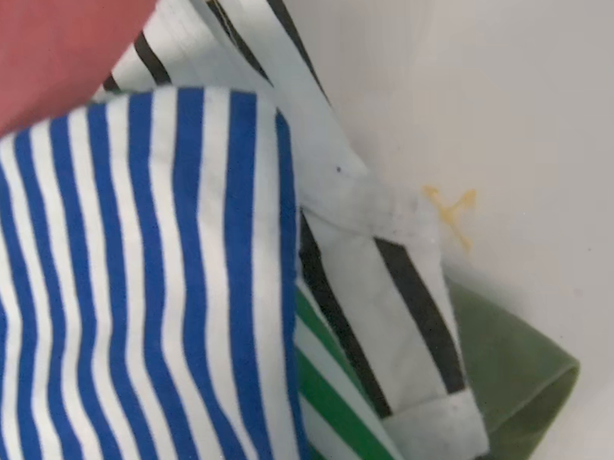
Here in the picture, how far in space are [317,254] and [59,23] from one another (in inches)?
6.58

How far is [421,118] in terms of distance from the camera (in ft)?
0.66

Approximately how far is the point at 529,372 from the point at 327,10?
0.519 feet

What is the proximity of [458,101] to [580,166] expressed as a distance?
1.90 inches

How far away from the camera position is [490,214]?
186 mm

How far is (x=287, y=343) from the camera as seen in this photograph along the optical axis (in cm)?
10.3

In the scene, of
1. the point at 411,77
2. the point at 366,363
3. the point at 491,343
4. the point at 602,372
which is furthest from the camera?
the point at 411,77

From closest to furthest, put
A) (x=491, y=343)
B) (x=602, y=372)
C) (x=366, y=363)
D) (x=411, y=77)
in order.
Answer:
(x=366, y=363) < (x=491, y=343) < (x=602, y=372) < (x=411, y=77)

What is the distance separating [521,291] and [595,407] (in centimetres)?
4.1

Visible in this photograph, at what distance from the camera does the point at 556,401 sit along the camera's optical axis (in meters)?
0.14

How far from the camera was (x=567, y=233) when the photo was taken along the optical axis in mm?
178

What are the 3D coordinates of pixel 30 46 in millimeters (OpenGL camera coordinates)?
(-116, 70, -221)

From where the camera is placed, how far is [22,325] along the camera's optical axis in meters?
0.13

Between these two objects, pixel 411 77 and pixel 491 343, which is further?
pixel 411 77

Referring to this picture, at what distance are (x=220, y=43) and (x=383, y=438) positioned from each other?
4.39 inches

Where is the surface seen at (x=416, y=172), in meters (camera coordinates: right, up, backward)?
(0.041, 0.019, -0.196)

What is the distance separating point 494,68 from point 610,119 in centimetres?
4.4

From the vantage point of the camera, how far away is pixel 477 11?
0.21m

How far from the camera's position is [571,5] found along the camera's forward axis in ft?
0.66

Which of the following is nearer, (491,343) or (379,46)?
(491,343)

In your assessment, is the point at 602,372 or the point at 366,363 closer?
the point at 366,363

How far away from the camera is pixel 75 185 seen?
0.12 metres

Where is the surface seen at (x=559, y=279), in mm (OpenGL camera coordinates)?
(85, -17, -175)
